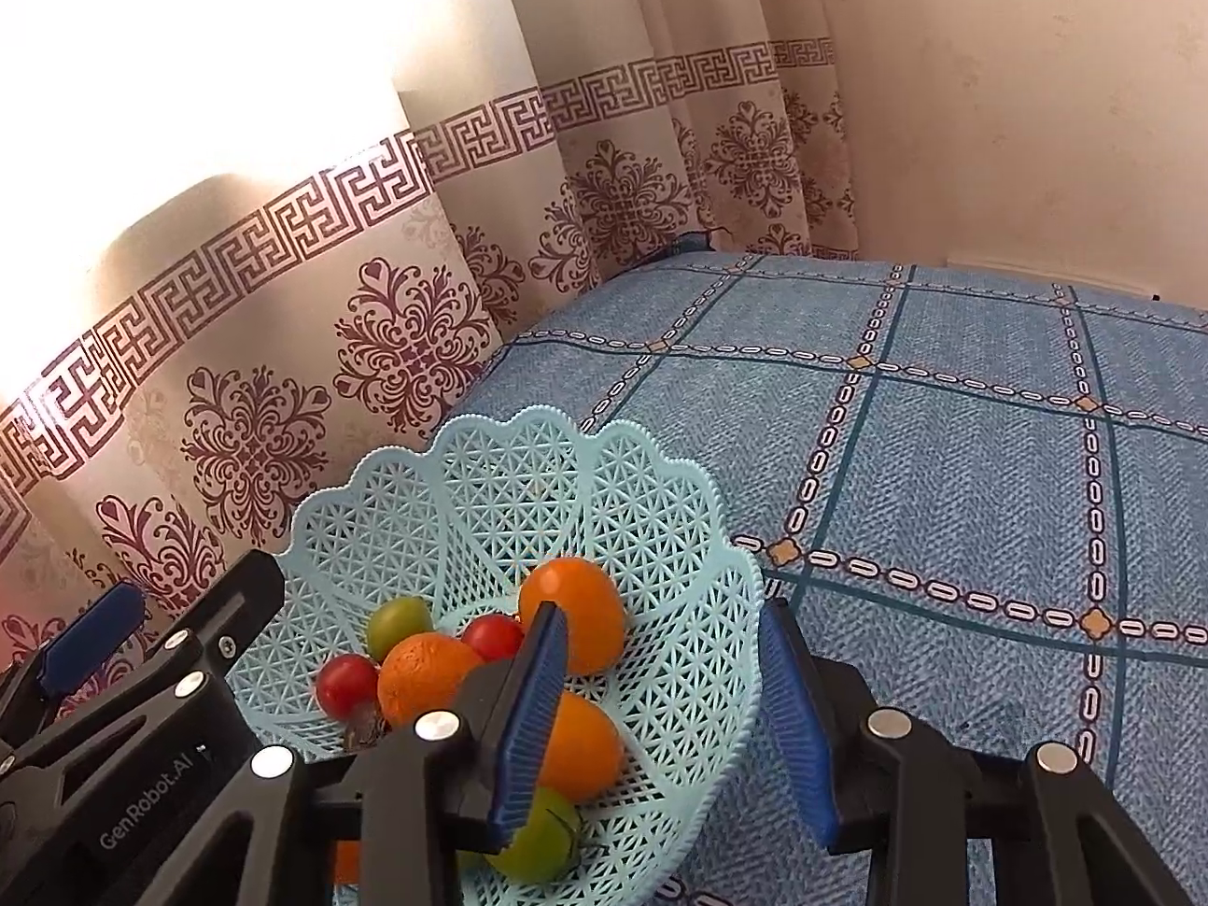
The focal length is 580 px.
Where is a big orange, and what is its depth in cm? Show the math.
Location: (572, 584)
Endpoints: (533, 572), (621, 652)
Apparent span = √((621 − 533)² + (652 − 572)²) = 119 px
Actual span ≈ 4.1 cm
Depth = focal length × actual span ÷ apparent span = 580 × 4.1 ÷ 119 = 20.0 cm
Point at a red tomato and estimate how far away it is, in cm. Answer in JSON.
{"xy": [494, 634], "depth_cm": 19.1}
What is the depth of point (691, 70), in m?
0.542
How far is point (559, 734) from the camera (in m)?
0.151
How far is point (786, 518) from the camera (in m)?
0.233
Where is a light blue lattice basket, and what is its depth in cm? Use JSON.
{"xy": [453, 524], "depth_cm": 24.4}
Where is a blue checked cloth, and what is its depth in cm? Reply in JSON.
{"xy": [1122, 529], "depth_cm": 18.1}
